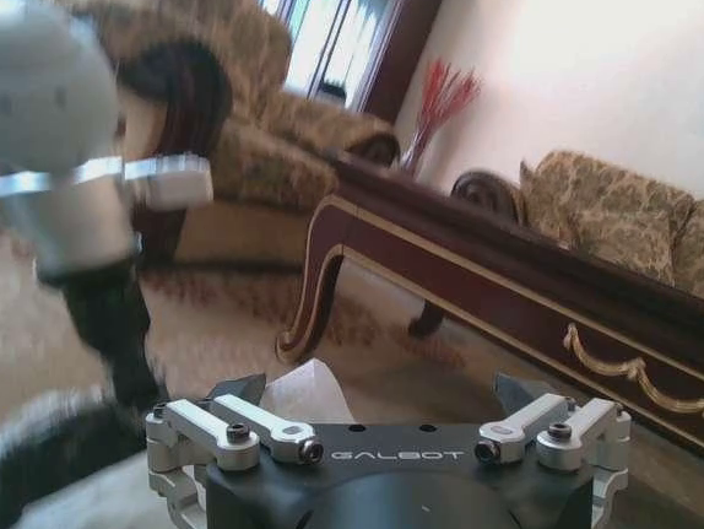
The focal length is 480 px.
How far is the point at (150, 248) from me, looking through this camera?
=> 130 cm
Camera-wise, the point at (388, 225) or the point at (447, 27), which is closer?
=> The point at (388, 225)
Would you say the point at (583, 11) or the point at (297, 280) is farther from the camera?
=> The point at (583, 11)
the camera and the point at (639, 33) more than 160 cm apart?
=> Yep
